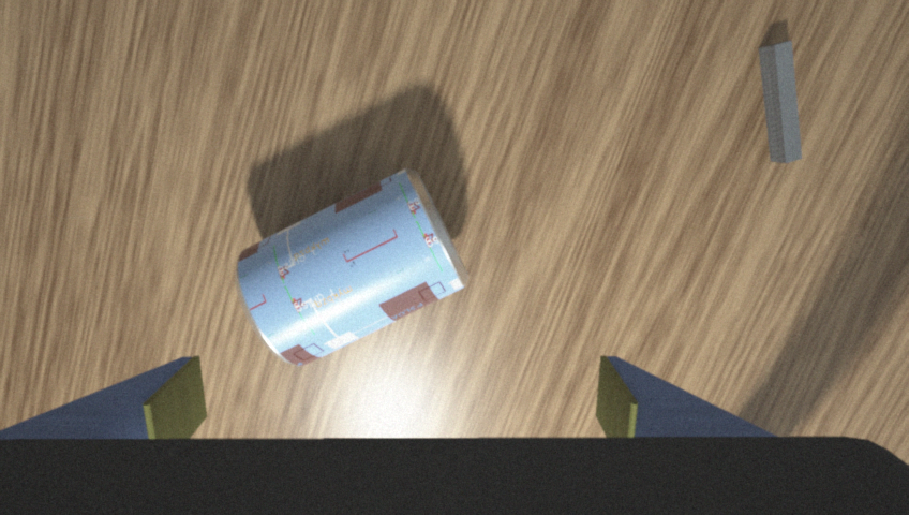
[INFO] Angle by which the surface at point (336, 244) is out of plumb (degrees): 54
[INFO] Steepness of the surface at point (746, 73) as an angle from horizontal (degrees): 0
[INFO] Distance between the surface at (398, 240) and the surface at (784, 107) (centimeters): 25
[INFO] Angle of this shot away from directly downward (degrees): 16
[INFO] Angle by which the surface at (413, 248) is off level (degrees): 6
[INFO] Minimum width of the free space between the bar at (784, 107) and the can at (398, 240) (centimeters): 21
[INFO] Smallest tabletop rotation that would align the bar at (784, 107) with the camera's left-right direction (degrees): 74
